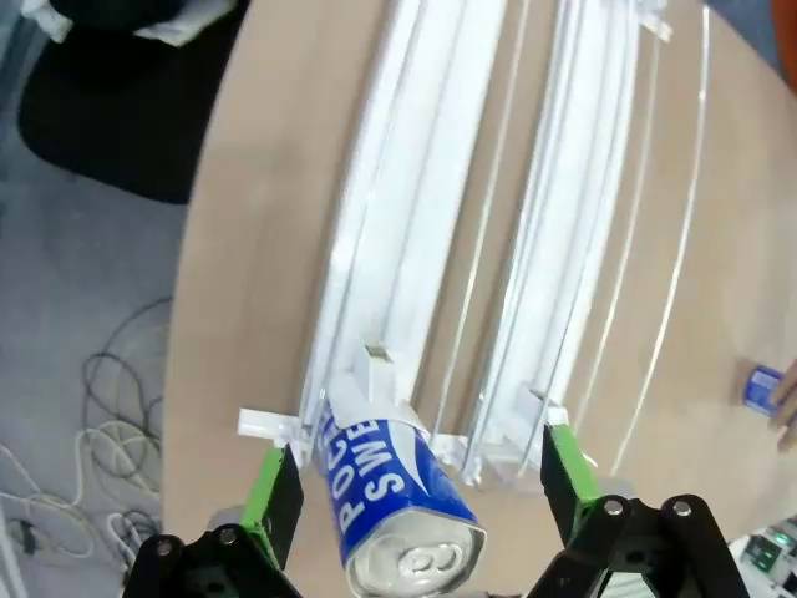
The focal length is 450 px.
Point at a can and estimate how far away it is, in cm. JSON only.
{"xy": [411, 538], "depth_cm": 14.5}
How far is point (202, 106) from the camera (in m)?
0.621
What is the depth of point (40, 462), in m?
1.016
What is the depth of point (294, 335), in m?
0.259
